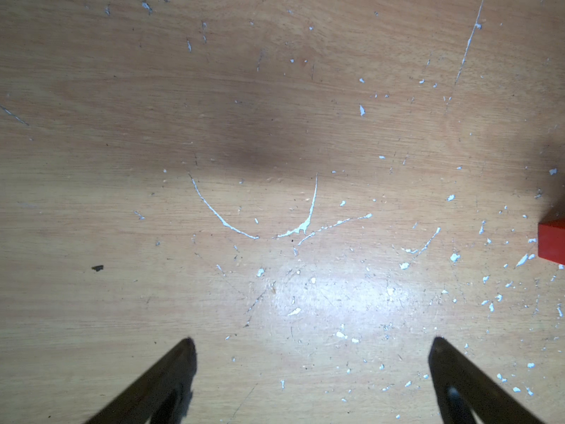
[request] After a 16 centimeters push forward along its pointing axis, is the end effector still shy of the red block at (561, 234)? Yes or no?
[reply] no
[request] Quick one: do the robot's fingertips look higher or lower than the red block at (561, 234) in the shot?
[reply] lower
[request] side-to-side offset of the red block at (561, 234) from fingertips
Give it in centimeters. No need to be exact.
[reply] right: 24 centimeters
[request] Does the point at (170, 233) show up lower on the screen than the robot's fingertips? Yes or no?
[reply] no
